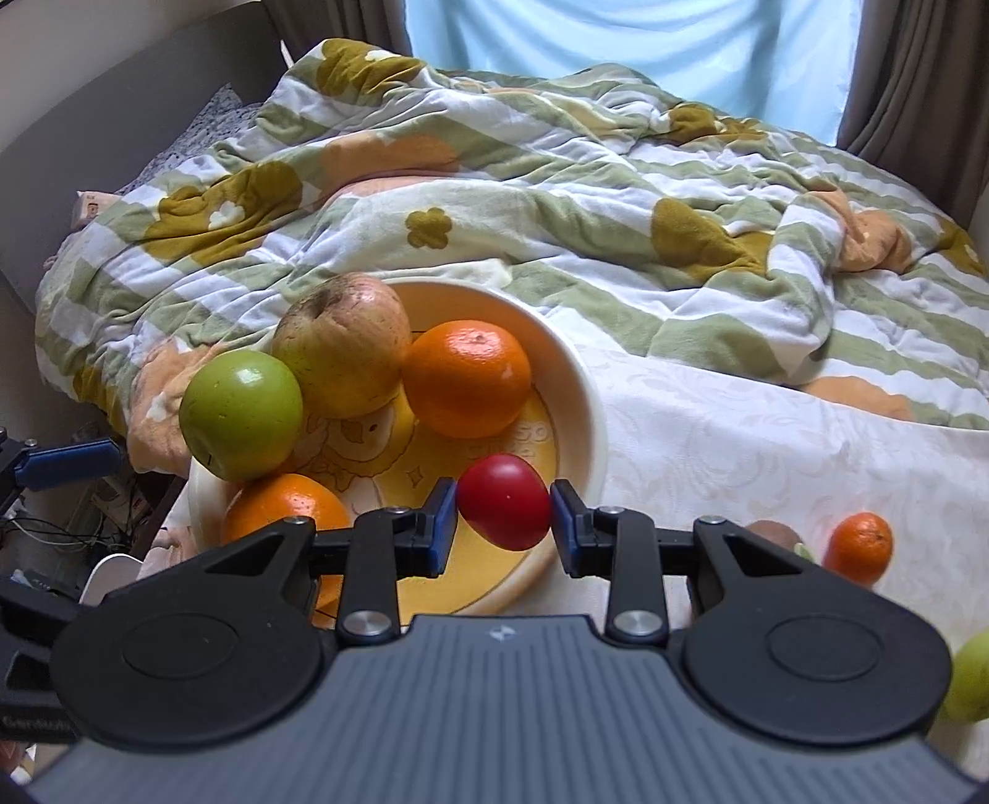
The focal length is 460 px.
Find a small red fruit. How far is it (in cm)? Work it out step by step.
Position in the image: (502, 498)
Edges: (471, 466), (542, 537)
Size in pixels = sqrt((542 - 471)^2 + (537 - 466)^2) = 100 px
Real size: about 3.0 cm
Distance from the camera = focal length * real size / size in pixels = 460 * 3.0 / 100 = 13.8 cm
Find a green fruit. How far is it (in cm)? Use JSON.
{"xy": [241, 403], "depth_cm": 15.0}
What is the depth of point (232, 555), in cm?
6.8
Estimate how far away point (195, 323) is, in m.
0.577
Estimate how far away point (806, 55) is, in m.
0.794
